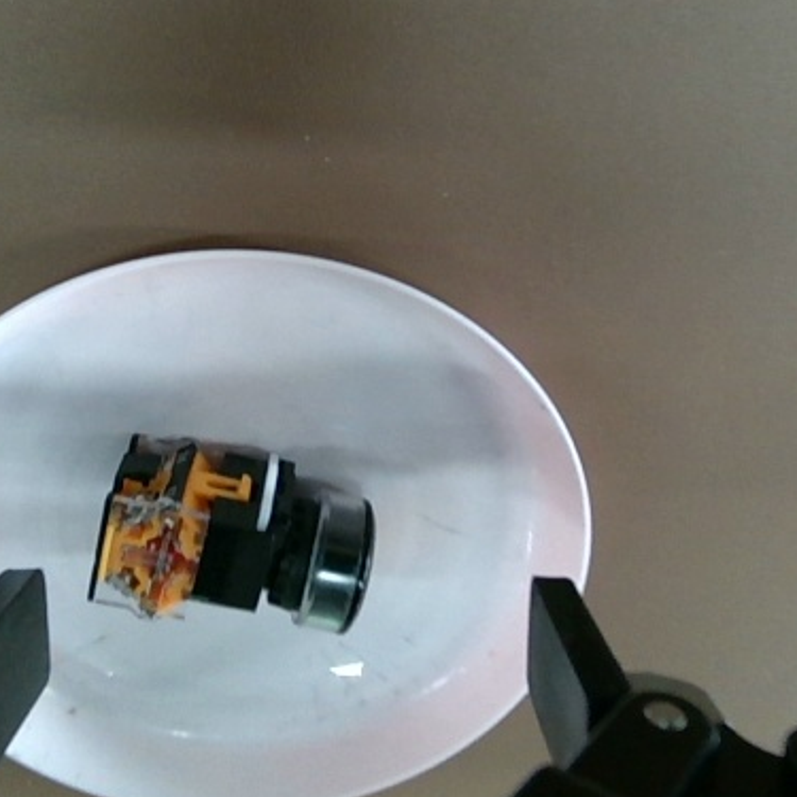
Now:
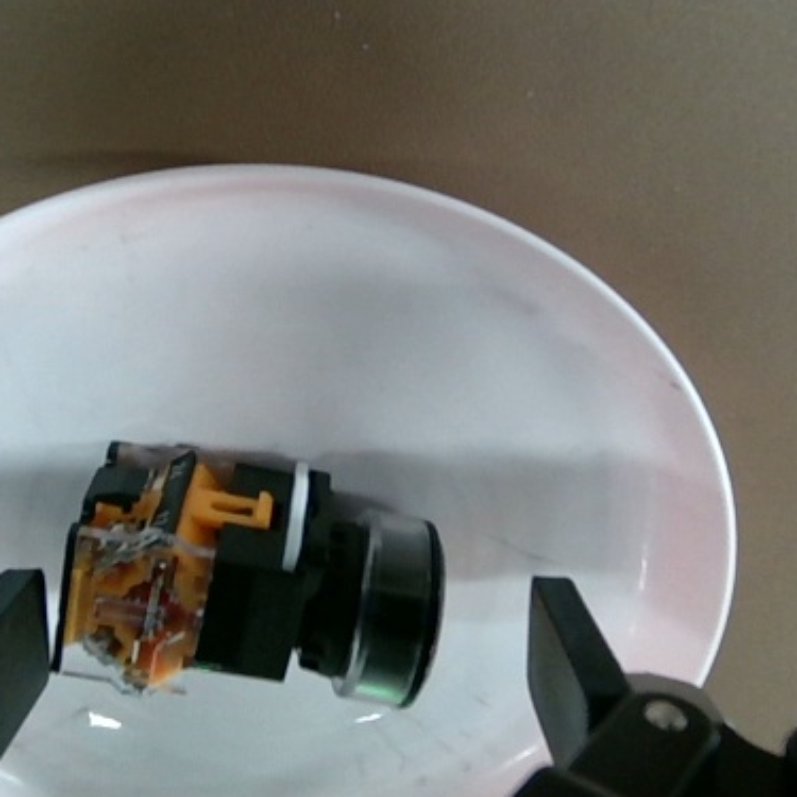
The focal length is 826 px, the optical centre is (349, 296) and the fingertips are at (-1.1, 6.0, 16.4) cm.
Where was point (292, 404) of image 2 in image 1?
[270, 410]
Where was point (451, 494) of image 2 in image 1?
[386, 480]
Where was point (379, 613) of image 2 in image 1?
[325, 565]
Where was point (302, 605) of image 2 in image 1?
[270, 557]
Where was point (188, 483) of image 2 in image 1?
[190, 466]
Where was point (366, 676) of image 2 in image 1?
[314, 610]
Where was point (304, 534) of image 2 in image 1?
[274, 506]
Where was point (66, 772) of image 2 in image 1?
[87, 688]
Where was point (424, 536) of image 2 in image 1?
[361, 511]
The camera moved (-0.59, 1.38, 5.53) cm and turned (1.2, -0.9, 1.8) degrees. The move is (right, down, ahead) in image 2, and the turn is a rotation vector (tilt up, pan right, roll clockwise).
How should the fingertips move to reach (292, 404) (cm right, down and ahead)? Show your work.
In image 1: (270, 410)
Lens distortion: small
With the camera's turn undone = (270, 410) rotated by (-1.2, 0.9, -1.8) degrees = (287, 430)
Shift in y = 430 − 404 = 26 px
Pixels from centre = 430 − 296 = 134 px
Depth = (focal length × move down − pixels from centre × move ahead) / shift = (826 × 1.38 − 134 × 5.53) / 26 = (1139.88 − 741.02) / 26 = 398.86 / 26 = 15.3 cm
Right of the camera = (x − centre x) × depth / focal length = (292 − 349) × 15.3 / 826 = -1.1 cm
Down from the camera = (y − centre y) × depth / focal length = (404 − 296) × 15.3 / 826 = 2.0 cm
From the fingertips = (right, down, depth) − fingertips = (-1.1, 2.0, 15.3) − (-1.1, 6.0, 16.4) = (0.0, -4.0, -1.1) cm
Would the fingertips close on that exact spot? no
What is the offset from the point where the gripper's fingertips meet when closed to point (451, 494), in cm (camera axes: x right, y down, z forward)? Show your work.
In image 1: (386, 480)
Lens distortion: small
With the camera's turn undone = (386, 480) rotated by (-1.2, 0.9, -1.8) degrees = (405, 497)
Shift in x = 405 − 451 = -46 px
Pixels from centre = 405 − 349 = 56 px
Depth = (focal length × move right − pixels from centre × move ahead) / shift = (826 × (-0.59) − 56 × 5.53) / (-46) = (-487.34 − 309.68) / (-46) = -797.02 / (-46) = 17.3 cm
Right of the camera = (x − centre x) × depth / focal length = (451 − 349) × 17.3 / 826 = 2.1 cm
Down from the camera = (y − centre y) × depth / focal length = (494 − 296) × 17.3 / 826 = 4.1 cm
From the fingertips = (right, down, depth) − fingertips = (2.1, 4.1, 17.3) − (-1.1, 6.0, 16.4) = (3.2, -1.9, 0.9) cm
Would the fingertips close on that exact spot? maybe
